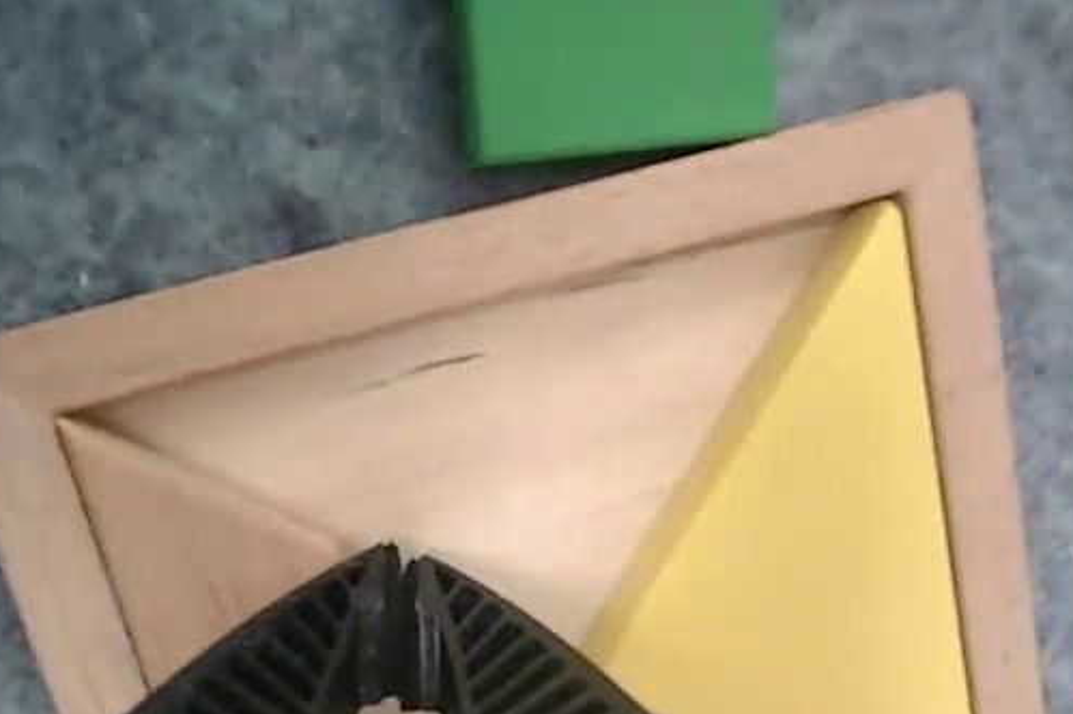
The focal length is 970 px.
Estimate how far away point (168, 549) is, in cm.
11.4
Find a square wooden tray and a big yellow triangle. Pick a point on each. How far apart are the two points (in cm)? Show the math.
Square wooden tray: at (431, 265), depth ≈ 11.3 cm
Big yellow triangle: at (816, 598), depth ≈ 12.5 cm
Offset in the image plane ≈ 6.4 cm
Depth offset = 12.5 - 11.3 = 1.2 cm
Total distance = √(offset in the image plane² + depth offset²) = √(6.4² + 1.2²) = 6.5 cm
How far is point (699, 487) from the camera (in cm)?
12.3
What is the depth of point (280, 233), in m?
0.113
